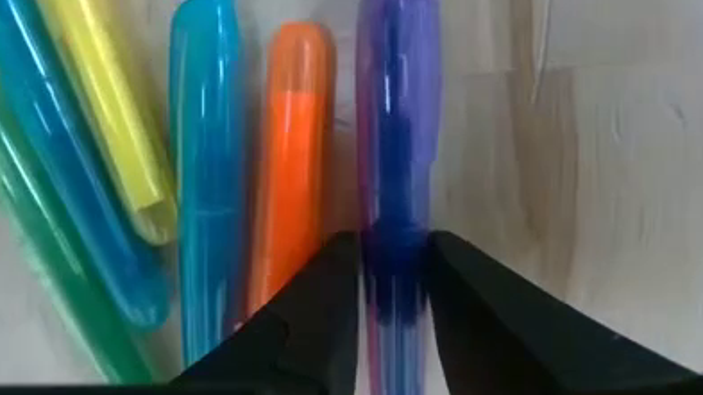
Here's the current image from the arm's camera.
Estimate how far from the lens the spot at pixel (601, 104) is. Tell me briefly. 3.5 inches.
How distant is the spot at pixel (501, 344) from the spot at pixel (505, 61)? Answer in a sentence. That's roughly 1.7 inches.
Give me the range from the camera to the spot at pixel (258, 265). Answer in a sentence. The spot at pixel (258, 265) sits about 4.0 inches away.
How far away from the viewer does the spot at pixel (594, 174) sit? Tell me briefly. Somewhere near 3.6 inches.
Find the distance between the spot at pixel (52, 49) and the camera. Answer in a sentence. Its depth is about 3.8 inches.
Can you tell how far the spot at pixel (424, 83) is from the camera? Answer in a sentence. I'd estimate 3.5 inches.
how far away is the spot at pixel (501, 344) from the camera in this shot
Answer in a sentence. It's about 2.9 inches away.
